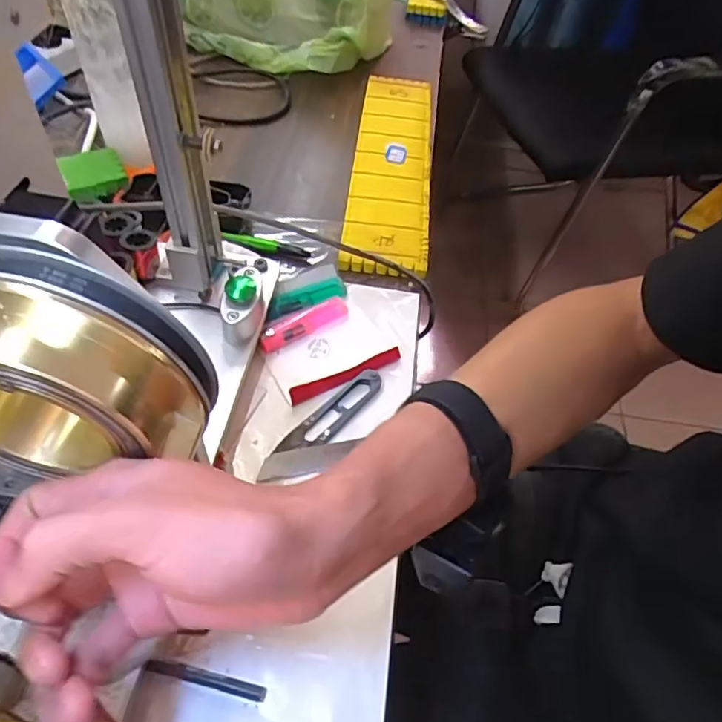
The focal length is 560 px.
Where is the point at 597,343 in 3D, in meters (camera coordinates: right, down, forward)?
(0.133, -0.010, 0.311)

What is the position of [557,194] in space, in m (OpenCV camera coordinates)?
(0.553, -0.471, 1.543)

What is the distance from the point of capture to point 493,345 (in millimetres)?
312

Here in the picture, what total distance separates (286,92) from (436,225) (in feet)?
3.052

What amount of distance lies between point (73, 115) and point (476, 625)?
2.137 feet

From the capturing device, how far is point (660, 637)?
0.306 metres

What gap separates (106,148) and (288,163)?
0.584 feet

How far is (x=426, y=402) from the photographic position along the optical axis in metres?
0.271

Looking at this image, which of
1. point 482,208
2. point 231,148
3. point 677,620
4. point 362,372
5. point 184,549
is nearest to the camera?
point 184,549

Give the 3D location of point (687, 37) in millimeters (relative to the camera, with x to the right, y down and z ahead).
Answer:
(637, -631, 1054)

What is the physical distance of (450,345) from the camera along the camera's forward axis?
1.261 metres

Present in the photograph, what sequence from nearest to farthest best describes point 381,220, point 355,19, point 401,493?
point 401,493
point 381,220
point 355,19

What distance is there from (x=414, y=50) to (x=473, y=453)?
2.305ft

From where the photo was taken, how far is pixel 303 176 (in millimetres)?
574

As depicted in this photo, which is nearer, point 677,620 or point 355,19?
point 677,620

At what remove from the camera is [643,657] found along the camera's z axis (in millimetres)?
315

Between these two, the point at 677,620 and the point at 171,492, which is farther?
the point at 677,620

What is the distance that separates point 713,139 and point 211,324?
3.306 feet

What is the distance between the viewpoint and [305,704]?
303mm

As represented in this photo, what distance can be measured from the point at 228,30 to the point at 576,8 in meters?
0.839

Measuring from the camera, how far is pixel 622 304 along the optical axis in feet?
1.098

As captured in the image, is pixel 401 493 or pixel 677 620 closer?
pixel 401 493

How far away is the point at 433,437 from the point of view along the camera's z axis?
254 mm
